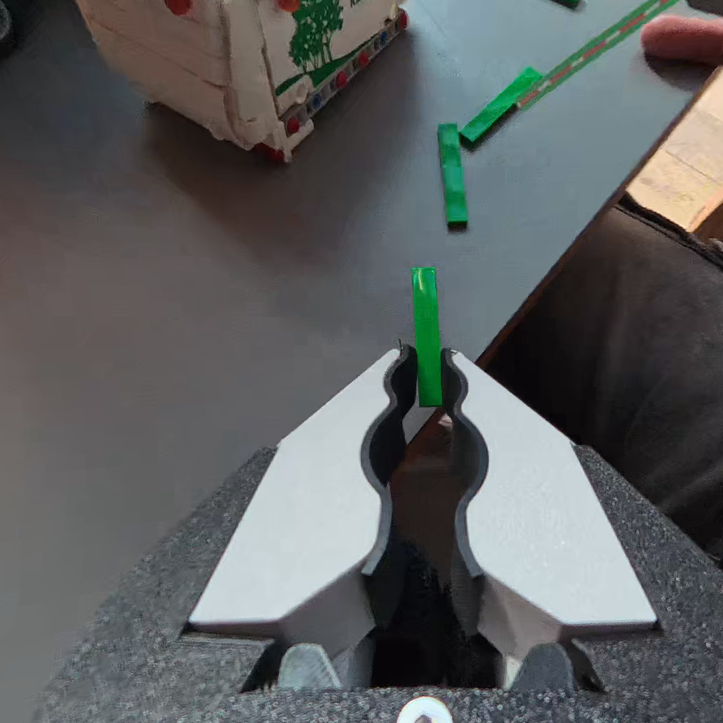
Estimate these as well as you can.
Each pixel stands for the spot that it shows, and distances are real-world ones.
The straight-line distance between the spot at pixel 408,121 and the spot at pixel 149,405 is 0.154 metres.
Relative to the camera, the spot at pixel 473,448 sits at a depth of 0.096 metres.
The spot at pixel 4,463 is at a depth of 0.173 metres.
As far as I can tell, the spot at pixel 149,405 is 0.175 metres from the camera.
For the spot at pixel 108,176 versus the spot at pixel 79,398, the deeper object is the spot at pixel 108,176.
The distance separating the spot at pixel 79,398 and the spot at pixel 11,277 is roughly 0.058 metres.
In camera coordinates, the spot at pixel 11,277 has a depth of 0.200 metres.
